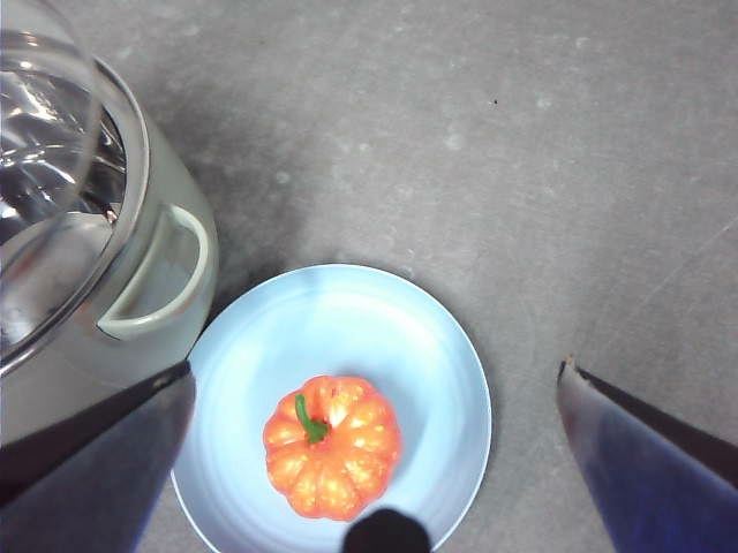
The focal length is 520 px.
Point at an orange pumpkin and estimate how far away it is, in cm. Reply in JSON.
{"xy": [331, 432], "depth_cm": 28.8}
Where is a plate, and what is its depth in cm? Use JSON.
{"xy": [324, 319], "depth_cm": 37.0}
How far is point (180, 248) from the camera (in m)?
0.285
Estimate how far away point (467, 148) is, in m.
0.433
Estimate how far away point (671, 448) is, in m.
0.089
